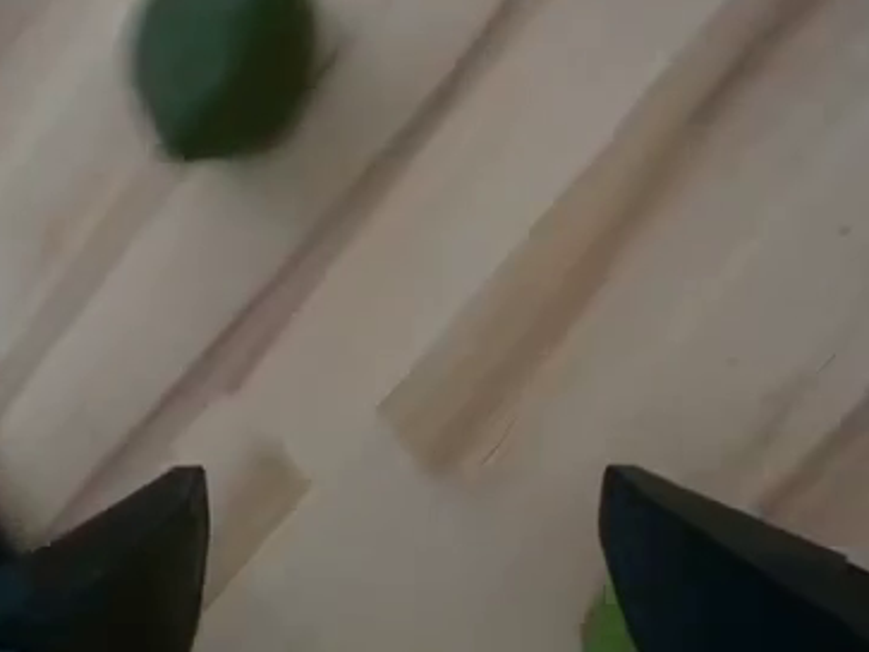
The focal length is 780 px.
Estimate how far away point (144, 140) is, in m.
0.292
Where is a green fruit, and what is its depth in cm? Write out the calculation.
Position in the image: (223, 68)
Edge pixels: (135, 47), (314, 47)
Apparent size = 314 − 135 = 179 px
Physical size ≈ 5.7 cm
Distance from the camera = focal length × physical size ÷ apparent size = 780 × 5.7 ÷ 179 = 24.8 cm
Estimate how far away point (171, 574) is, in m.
0.090
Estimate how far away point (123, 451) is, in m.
0.278
